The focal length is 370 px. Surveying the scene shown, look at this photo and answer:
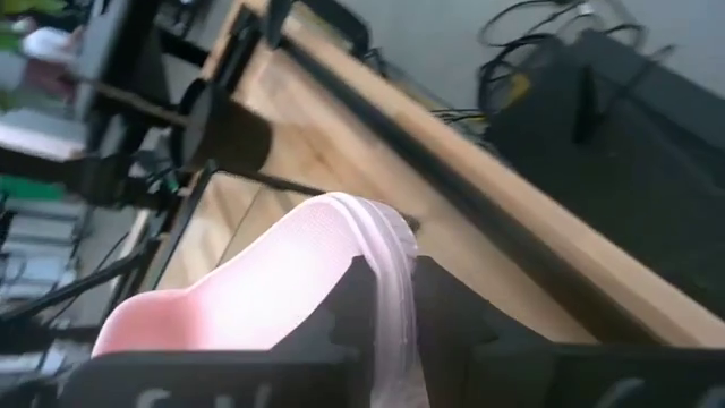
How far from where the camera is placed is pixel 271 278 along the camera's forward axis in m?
0.17

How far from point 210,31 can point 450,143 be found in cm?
304.6

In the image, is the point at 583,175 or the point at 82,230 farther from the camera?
the point at 82,230

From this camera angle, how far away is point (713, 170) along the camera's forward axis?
1.414 feet

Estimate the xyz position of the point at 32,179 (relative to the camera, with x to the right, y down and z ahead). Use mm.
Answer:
(-485, -39, 535)

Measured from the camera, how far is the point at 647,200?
46.7 cm

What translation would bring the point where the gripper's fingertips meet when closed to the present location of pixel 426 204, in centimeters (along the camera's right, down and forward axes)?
(4.5, -2.0, 19.9)

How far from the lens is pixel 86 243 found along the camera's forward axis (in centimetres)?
437.5

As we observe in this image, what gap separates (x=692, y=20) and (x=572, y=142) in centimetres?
66.2

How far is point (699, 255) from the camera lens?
1.386 ft

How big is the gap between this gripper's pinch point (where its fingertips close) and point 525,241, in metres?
0.16

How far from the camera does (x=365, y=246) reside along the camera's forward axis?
11.0 cm

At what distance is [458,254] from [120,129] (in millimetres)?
938

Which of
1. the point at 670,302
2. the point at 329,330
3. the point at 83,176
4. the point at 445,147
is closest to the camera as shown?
the point at 329,330

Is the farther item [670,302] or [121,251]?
[121,251]

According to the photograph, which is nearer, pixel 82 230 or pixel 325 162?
pixel 325 162

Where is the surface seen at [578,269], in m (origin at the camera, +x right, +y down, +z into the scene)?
(0.128, 0.037, 0.213)

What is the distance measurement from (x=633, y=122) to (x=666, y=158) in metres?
0.06

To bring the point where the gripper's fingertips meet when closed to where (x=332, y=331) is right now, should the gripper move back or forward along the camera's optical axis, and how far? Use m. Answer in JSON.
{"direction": "back", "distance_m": 0.046}

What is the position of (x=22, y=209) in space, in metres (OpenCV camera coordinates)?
(-4.072, 0.036, 4.358)

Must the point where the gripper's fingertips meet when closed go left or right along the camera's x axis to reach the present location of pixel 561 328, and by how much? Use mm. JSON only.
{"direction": "right", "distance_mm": 111}

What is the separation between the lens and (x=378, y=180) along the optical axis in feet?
1.15

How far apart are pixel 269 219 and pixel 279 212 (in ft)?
0.07

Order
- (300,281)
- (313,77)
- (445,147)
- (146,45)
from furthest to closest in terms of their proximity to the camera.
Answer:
(146,45) → (313,77) → (445,147) → (300,281)

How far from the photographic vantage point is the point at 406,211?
0.32 m

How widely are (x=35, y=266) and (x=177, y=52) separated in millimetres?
4394

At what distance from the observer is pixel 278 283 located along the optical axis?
0.554 ft
